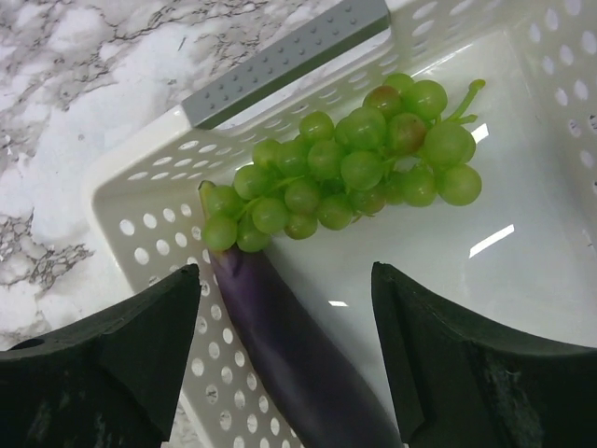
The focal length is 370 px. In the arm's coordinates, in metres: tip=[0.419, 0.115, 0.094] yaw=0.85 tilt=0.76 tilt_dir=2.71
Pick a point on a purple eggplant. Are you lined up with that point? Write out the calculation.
Purple eggplant: at (315, 387)
Where the gripper would land if lowered straight down: (323, 242)
Error right in the picture ≈ 0.005 m (as if seen from straight overhead; perspective puts the point's pixel left of the landing spot)
Error up in the picture ≈ -0.069 m
Picture right, in the arm's axes = (cos(yaw), sin(yaw)) = (cos(0.85), sin(0.85)) = (0.660, 0.751)
Picture up, in the arm's axes = (-sin(yaw), cos(yaw)) = (-0.751, 0.660)
Move = error right × picture right + error up × picture up = 0.005 × (0.660, 0.751) + (-0.069) × (-0.751, 0.660) = (0.055, -0.042) m
New position = tip + move = (0.419, 0.115) + (0.055, -0.042) = (0.474, 0.073) m
Distance to move = √(0.055² + (-0.042)²) = 0.069 m
Lined up (within 0.02 m)? 0.069 ≥ 0.02, so no
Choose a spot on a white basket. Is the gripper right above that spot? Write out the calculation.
White basket: at (532, 221)
Where the gripper would land if lowered straight down: (323, 242)
Error right in the picture ≈ 0.111 m
Error up in the picture ≈ 0.015 m
Picture right, in the arm's axes = (cos(yaw), sin(yaw)) = (cos(0.85), sin(0.85)) = (0.660, 0.751)
Picture up, in the arm's axes = (-sin(yaw), cos(yaw)) = (-0.751, 0.660)
Move = error right × picture right + error up × picture up = 0.111 × (0.660, 0.751) + 0.015 × (-0.751, 0.660) = (0.062, 0.093) m
New position = tip + move = (0.419, 0.115) + (0.062, 0.093) = (0.481, 0.208) m
Distance to move = √(0.062² + 0.093²) = 0.112 m
Lined up (within 0.02 m)? 0.112 ≥ 0.02, so no
